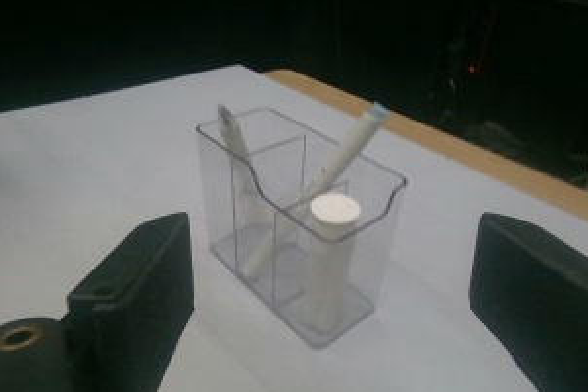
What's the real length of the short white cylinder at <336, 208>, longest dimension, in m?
0.08 m
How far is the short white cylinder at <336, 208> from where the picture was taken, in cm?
23 cm
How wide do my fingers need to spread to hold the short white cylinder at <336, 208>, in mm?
21 mm
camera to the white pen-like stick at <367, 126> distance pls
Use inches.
9 in
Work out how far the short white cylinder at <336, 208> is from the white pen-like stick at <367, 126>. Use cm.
5 cm
